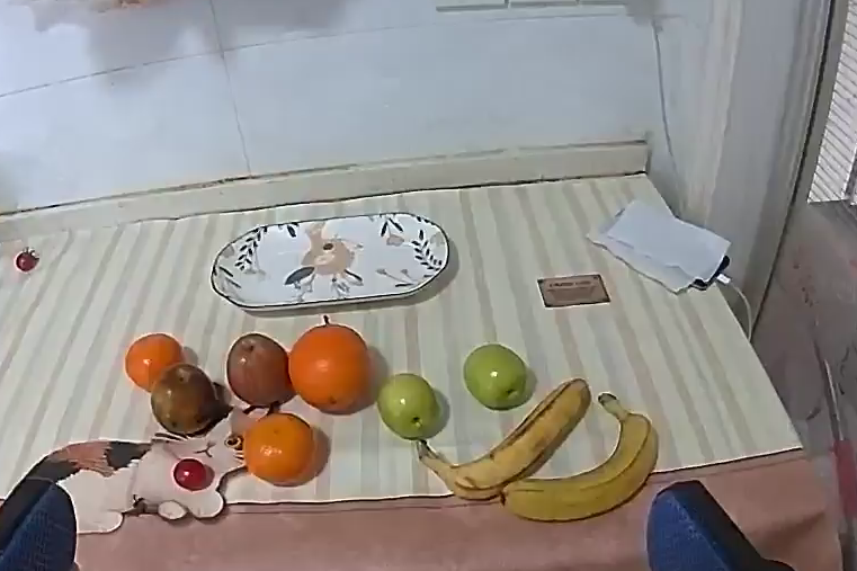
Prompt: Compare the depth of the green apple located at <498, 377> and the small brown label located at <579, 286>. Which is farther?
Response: small brown label

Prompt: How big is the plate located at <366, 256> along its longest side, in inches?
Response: 11

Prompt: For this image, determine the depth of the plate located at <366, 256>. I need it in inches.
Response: 32

